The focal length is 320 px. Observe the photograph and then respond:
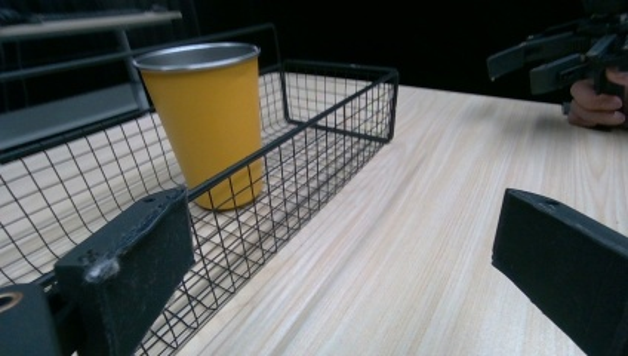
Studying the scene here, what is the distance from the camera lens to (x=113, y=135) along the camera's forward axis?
0.419 meters

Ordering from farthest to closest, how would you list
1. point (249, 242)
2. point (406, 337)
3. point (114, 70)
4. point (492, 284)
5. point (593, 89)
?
point (114, 70) → point (593, 89) → point (249, 242) → point (492, 284) → point (406, 337)

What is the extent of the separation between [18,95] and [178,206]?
7.061ft

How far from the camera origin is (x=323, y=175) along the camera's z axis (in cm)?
30.1

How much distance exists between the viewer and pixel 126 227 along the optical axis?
0.065 meters

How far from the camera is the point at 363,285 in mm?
191

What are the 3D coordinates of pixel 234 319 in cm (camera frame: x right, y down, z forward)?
(-4.4, 7.8, 17.6)

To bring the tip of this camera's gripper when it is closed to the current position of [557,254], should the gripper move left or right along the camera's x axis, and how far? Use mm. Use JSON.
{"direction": "right", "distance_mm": 45}

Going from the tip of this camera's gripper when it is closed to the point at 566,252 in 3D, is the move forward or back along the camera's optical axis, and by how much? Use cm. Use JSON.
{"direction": "back", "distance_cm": 4.5}

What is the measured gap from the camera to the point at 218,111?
20.7 centimetres

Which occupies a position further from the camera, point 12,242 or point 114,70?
point 114,70

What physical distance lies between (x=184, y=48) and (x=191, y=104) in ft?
0.274

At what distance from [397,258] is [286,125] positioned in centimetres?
25.4

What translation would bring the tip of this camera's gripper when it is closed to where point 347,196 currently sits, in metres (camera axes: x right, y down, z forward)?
(0.018, 0.008, 0.158)

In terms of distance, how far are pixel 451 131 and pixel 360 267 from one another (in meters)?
0.242

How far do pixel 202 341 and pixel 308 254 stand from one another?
8.1cm

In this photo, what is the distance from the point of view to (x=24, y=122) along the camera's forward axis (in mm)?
1583

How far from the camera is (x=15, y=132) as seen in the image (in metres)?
1.571

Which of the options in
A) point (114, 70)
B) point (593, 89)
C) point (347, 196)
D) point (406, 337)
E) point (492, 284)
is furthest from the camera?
point (114, 70)

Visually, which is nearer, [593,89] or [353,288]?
[353,288]

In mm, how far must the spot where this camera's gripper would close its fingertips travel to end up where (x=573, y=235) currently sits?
65

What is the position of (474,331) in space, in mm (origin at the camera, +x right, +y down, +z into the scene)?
(82, 78, 163)

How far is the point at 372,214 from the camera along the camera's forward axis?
0.820 feet

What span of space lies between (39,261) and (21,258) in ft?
0.051

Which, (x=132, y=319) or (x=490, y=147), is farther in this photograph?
(x=490, y=147)

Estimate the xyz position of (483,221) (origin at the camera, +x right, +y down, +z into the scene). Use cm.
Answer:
(12.5, 3.2, 23.5)

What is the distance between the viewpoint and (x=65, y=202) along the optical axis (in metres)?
0.289
